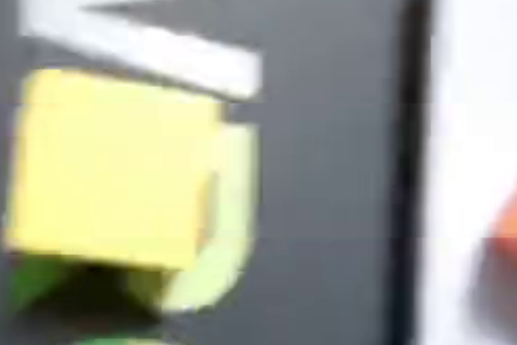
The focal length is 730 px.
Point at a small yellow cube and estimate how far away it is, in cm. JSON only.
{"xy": [114, 154], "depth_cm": 10.8}
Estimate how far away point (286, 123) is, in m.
0.14
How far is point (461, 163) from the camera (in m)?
0.14
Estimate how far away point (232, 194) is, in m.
0.14
